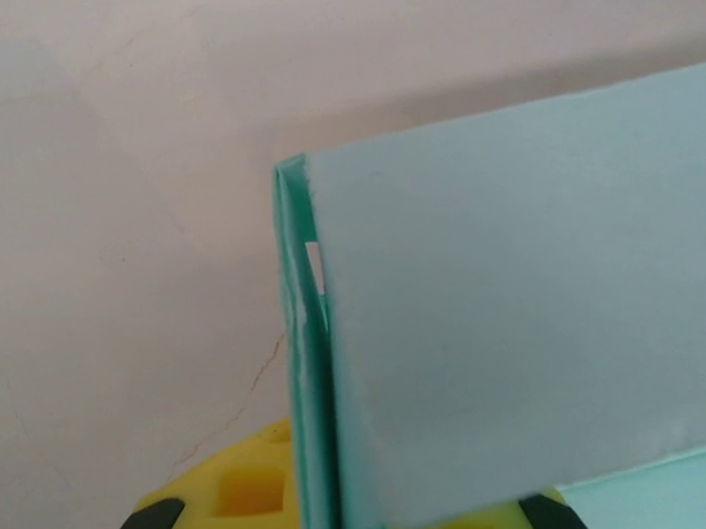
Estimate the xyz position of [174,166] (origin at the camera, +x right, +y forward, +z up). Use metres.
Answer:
(-0.065, 0.181, 0.035)

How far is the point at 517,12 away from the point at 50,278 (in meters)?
0.202

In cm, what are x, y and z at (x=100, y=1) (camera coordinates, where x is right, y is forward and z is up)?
(-11.3, 22.0, 11.7)

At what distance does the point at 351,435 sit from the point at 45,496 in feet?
0.363

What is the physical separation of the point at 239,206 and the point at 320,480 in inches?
4.72

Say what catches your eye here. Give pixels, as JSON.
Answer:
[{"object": "paper box", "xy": [511, 334]}]

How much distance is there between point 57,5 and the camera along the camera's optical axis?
0.722 feet

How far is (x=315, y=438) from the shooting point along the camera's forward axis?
0.080m

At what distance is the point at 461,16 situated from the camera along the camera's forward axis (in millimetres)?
203

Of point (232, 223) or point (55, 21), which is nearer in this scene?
point (232, 223)

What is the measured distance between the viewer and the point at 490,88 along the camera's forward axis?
187 millimetres

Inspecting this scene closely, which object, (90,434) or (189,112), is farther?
(189,112)

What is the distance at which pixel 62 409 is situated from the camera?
148mm

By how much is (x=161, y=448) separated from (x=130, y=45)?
0.163m

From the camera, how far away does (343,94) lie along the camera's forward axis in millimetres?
190

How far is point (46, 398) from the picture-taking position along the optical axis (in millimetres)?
150

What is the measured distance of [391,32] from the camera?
201 mm

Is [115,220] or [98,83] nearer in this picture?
[115,220]
